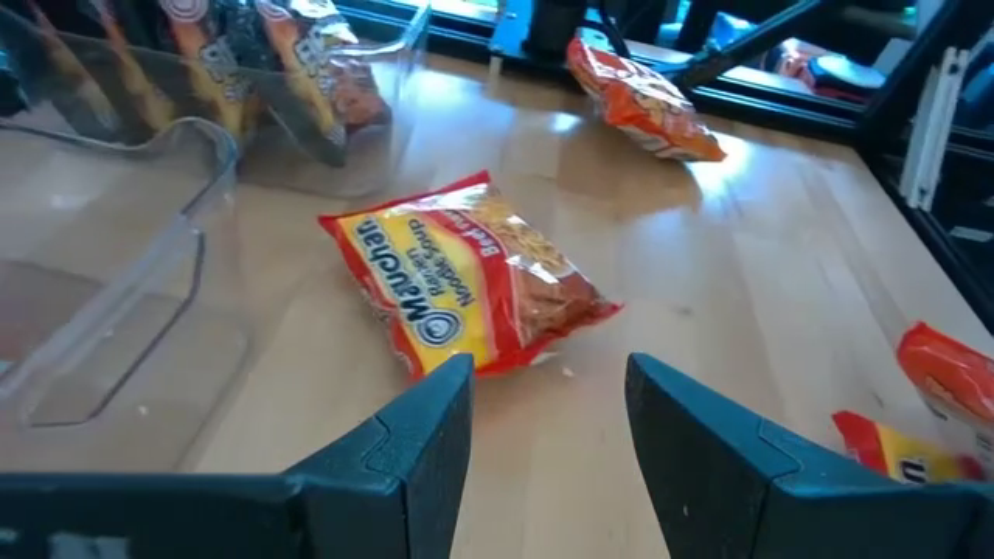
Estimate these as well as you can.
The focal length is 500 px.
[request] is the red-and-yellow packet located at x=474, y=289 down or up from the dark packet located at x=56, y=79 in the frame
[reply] down
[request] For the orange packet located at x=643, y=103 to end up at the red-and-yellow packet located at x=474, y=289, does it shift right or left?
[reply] left
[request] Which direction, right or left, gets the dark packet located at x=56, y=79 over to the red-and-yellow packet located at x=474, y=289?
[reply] right
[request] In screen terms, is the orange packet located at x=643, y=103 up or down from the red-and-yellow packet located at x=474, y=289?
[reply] up
